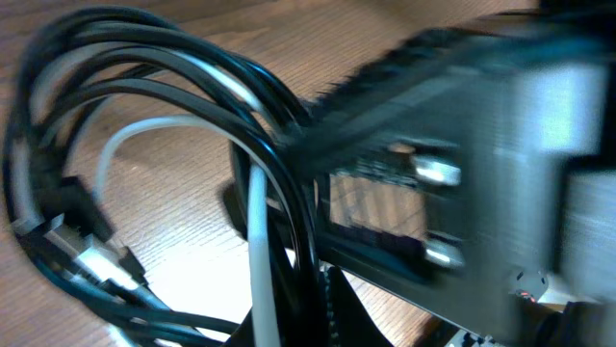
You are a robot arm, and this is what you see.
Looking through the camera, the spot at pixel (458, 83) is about 0.06 meters away.
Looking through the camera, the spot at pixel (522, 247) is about 0.06 meters away.
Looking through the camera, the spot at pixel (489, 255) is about 0.07 meters away.
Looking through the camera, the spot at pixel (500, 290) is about 0.07 meters away.
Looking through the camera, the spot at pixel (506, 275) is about 0.07 meters away.
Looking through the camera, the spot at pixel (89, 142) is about 0.23 meters away.
